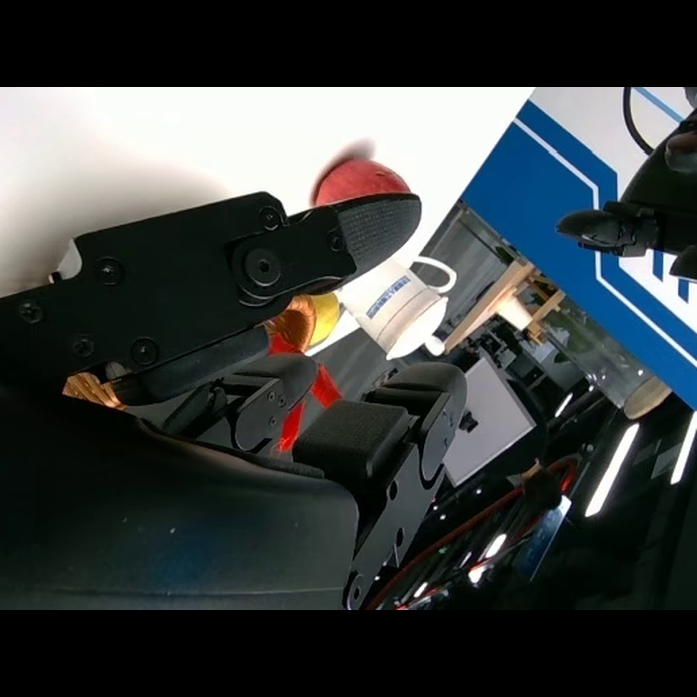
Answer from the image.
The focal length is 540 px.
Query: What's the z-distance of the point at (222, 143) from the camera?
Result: 288 mm from the camera.
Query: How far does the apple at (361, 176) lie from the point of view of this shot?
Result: Looks like 402 mm.
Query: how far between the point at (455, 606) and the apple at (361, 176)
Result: Just about 4193 mm.
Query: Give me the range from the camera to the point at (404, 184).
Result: Looks like 423 mm.
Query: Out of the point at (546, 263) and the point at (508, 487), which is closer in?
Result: It looks like the point at (546, 263) is nearer.
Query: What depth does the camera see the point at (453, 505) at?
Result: Maybe 4932 mm.
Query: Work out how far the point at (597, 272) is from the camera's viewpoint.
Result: Close to 1150 mm.
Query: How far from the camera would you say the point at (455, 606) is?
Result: The depth is 3958 mm.
